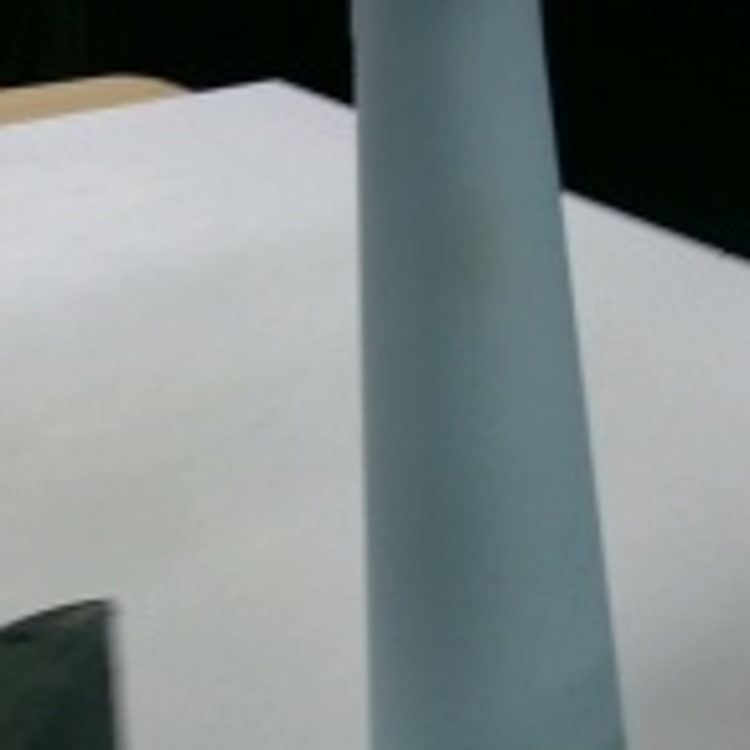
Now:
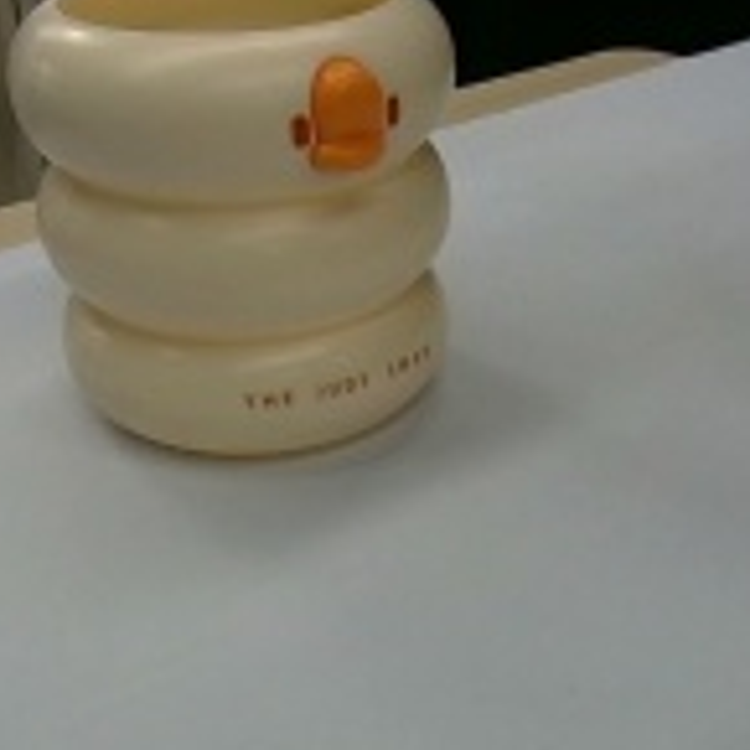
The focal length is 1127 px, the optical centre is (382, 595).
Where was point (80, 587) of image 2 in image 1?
out of view
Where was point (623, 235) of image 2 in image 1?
[19, 308]
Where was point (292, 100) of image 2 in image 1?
out of view
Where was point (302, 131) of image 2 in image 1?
out of view
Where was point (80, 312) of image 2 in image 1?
out of view
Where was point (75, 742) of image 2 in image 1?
out of view
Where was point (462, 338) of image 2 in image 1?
out of view
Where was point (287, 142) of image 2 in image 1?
out of view
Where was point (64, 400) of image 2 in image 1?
out of view
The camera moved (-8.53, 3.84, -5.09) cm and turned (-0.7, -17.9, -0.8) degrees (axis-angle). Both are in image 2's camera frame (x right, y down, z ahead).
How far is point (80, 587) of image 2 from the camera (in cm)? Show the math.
Match in image 1: out of view, so can't triangulate
Estimated depth ≈ 25.2 cm
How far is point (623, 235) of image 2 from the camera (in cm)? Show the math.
Match in image 1: (19, 308)
Lens distortion: small
Corrected for the turn = (19, 308) rotated by (0.7, 17.9, 0.8) degrees = (386, 305)
Disparity in x = 386 - 623 = -237 px
Pixels from centre = 386 - 382 = 4 px
Depth = (focal length × move right - pixels from centre × move ahead) / disparity = (1127 × (-8.53) - 4 × (-5.09)) / (-237) = (-9613.31 - (-20.36)) / (-237) = -9592.95 / (-237) = 40.5 cm
